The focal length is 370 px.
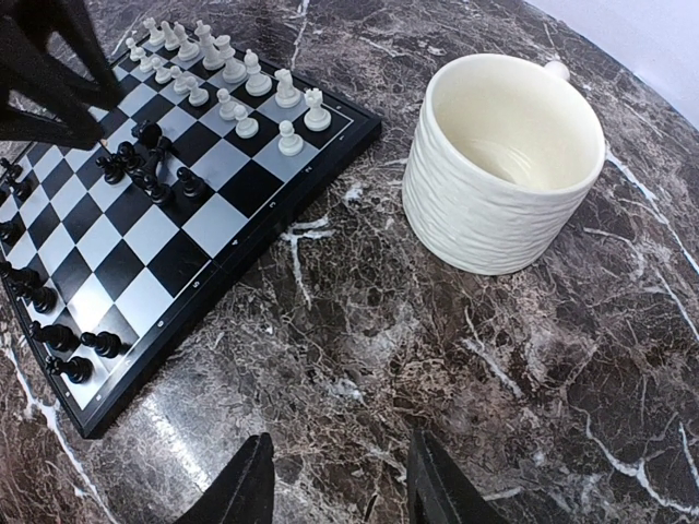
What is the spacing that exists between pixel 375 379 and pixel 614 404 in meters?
0.15

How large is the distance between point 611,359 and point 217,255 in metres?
0.25

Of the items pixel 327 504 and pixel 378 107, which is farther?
pixel 378 107

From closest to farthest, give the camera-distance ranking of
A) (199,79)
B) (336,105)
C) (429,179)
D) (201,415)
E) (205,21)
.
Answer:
(429,179) → (201,415) → (336,105) → (199,79) → (205,21)

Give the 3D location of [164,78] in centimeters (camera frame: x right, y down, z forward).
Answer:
(-14.9, -15.7, 26.8)

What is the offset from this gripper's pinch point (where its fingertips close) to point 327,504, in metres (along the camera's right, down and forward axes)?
(-0.007, 0.078, 0.079)

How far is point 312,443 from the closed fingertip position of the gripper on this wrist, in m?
0.10

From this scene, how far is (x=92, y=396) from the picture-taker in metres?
0.18

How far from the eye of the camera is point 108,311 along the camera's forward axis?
20.3cm

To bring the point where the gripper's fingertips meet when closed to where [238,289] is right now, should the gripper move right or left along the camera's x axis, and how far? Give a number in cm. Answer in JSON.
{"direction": "left", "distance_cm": 6.1}

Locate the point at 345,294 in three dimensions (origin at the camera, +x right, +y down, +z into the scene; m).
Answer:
(0.003, 0.018, 0.214)

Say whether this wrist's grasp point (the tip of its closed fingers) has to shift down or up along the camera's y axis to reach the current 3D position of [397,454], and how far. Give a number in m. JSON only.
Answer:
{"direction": "down", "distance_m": 0.050}

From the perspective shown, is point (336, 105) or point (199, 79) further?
point (199, 79)

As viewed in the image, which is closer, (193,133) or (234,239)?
(234,239)

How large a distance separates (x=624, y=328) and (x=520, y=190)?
0.14 meters

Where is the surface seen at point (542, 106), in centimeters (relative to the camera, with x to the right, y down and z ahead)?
(10.8, -8.3, 16.7)

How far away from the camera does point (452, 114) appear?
0.18 meters

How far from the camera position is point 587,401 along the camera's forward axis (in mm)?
178

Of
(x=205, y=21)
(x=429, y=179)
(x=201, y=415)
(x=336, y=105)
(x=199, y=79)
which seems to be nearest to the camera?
(x=429, y=179)

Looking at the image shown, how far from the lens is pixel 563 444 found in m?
0.17

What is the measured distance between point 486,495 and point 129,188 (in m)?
0.30

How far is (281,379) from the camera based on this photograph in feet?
0.65

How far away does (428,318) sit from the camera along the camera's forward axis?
205 millimetres

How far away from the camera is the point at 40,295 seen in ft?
0.65

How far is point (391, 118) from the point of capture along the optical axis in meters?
0.26

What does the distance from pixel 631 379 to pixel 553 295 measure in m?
0.08

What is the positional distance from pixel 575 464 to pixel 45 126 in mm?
333
